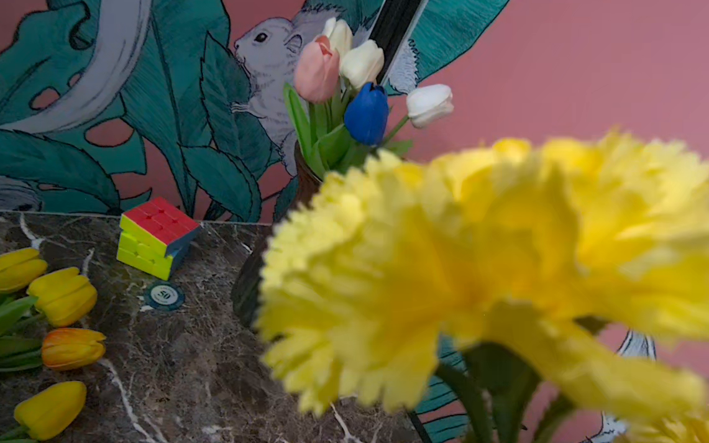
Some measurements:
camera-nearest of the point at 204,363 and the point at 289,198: The point at 204,363.
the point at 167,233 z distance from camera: 19.4in.
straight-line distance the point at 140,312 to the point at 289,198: 12.8in.
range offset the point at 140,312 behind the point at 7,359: 3.9in.
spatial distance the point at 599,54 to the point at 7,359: 23.1in.
